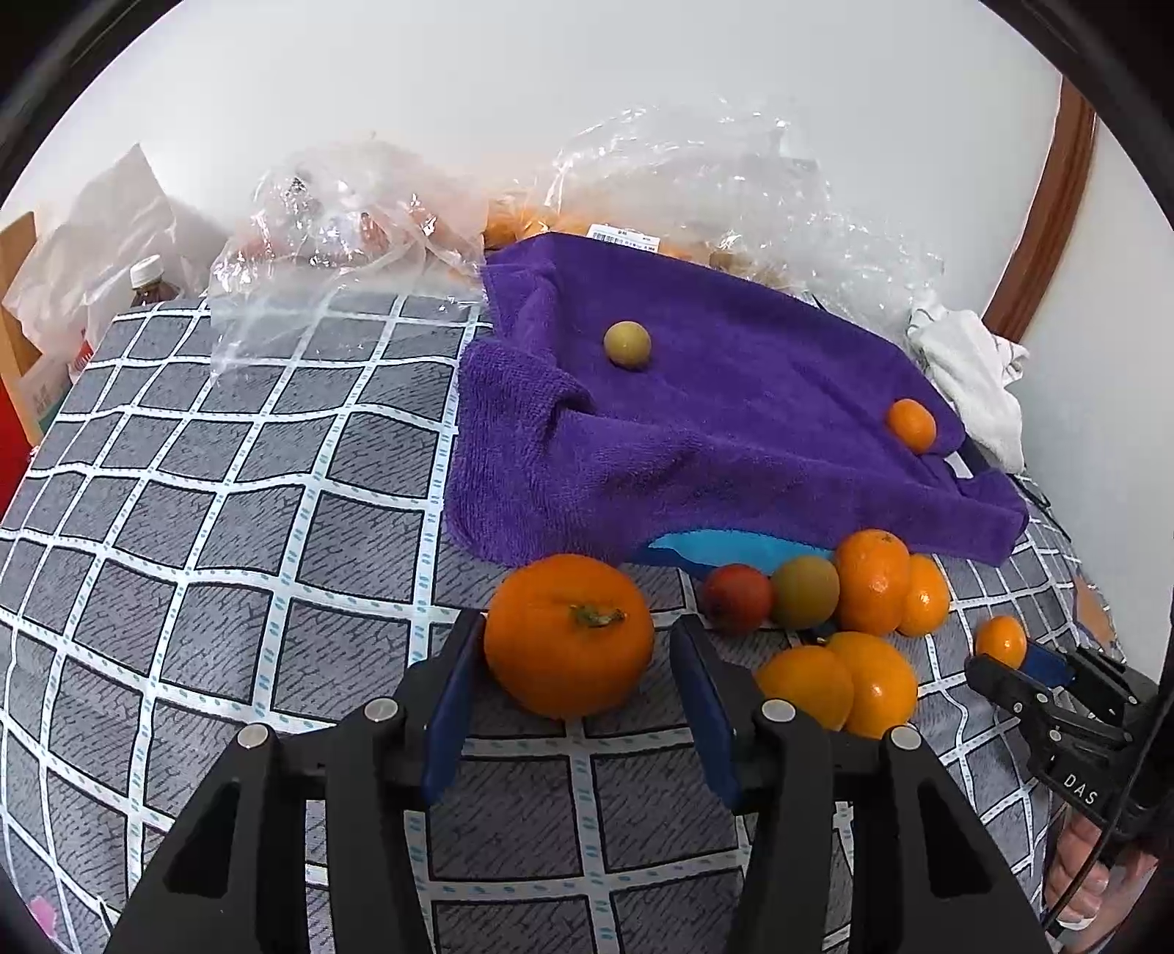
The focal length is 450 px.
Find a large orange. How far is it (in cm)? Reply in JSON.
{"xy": [569, 627], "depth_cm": 9.8}
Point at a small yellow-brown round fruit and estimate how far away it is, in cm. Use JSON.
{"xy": [625, 343], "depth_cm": 20.7}
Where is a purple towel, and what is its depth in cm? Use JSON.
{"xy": [752, 422], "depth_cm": 21.5}
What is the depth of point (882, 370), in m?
0.314
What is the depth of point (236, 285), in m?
0.172
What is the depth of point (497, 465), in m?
0.130
